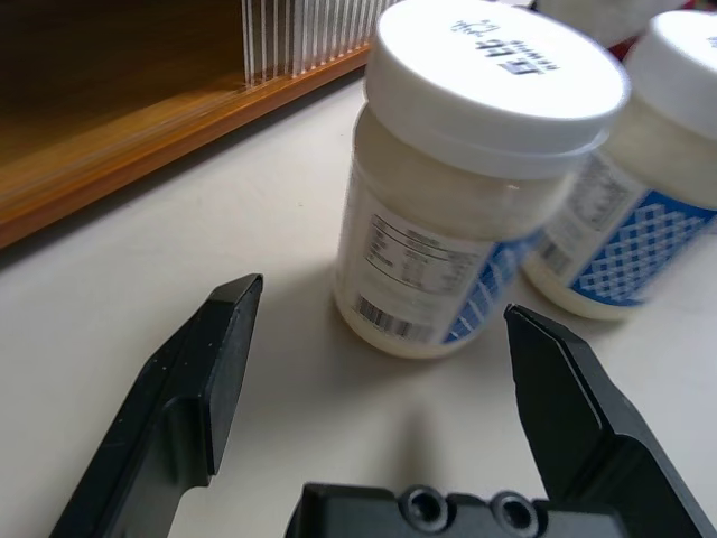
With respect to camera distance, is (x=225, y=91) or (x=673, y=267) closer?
(x=673, y=267)

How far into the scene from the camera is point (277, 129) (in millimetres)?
205

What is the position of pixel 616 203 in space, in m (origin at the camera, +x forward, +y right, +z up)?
(0.131, 0.078, 0.020)

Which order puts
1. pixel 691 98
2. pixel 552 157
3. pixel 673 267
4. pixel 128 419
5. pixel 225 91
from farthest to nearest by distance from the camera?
pixel 225 91 > pixel 673 267 > pixel 691 98 > pixel 552 157 > pixel 128 419

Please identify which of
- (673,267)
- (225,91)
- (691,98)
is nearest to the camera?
(691,98)

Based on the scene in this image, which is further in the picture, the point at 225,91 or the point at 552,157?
the point at 225,91

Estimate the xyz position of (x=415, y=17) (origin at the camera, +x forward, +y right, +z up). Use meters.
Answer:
(0.099, 0.013, 0.058)

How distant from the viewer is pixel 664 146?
0.386ft

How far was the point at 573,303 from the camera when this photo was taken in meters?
0.160

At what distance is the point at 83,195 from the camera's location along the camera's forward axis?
159 mm

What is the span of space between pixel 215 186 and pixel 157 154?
0.027 m

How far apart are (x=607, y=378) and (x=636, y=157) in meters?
0.075

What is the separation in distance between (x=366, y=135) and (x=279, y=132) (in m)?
0.112

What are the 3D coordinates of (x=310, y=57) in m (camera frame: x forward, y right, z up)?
(0.229, -0.024, 0.111)

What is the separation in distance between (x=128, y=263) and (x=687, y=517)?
0.154 metres

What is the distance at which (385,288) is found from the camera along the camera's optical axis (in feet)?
0.394

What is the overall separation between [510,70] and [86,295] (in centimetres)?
13.5

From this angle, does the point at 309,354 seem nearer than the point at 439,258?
No

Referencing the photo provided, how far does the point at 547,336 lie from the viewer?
0.093 m

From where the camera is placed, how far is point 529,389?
0.099 meters

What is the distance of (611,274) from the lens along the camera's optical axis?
14.5 cm

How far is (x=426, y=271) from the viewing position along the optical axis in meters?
0.111

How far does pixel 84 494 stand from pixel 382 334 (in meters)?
0.091
